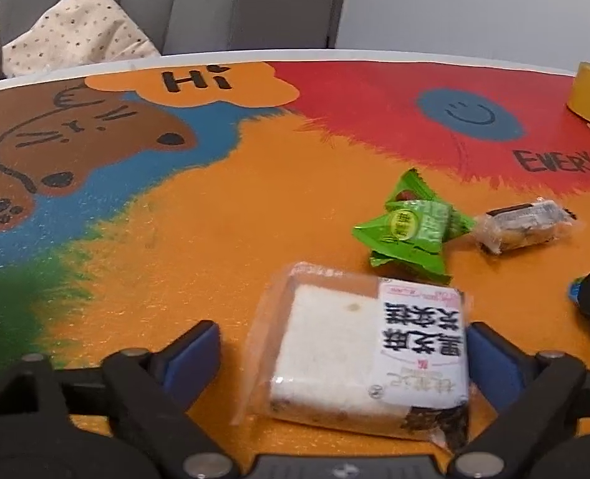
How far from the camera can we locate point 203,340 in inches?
5.37

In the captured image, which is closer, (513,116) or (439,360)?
(439,360)

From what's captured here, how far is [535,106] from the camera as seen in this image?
396 millimetres

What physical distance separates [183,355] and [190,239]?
0.095m

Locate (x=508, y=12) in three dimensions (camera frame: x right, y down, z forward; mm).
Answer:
(509, -554, 951)

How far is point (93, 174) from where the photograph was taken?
23.8 centimetres

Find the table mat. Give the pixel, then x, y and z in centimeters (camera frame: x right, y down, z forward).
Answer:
[161, 239], at (-6.1, 0.0, 20.7)

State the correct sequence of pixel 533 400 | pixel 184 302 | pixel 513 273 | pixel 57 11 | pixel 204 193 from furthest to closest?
pixel 57 11, pixel 204 193, pixel 513 273, pixel 184 302, pixel 533 400

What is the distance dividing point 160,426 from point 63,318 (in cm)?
11.7

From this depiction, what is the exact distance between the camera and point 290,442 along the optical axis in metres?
0.142

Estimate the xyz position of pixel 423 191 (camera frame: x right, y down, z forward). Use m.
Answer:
(0.062, -0.023, 0.219)

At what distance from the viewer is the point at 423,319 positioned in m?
0.150

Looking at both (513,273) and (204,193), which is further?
(204,193)

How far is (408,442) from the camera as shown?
0.461ft

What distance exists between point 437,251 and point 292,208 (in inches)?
3.13

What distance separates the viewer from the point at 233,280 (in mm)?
193

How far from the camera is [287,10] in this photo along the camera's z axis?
5.713ft

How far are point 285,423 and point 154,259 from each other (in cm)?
9.3

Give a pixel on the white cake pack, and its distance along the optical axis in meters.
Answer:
(367,357), 0.142 meters
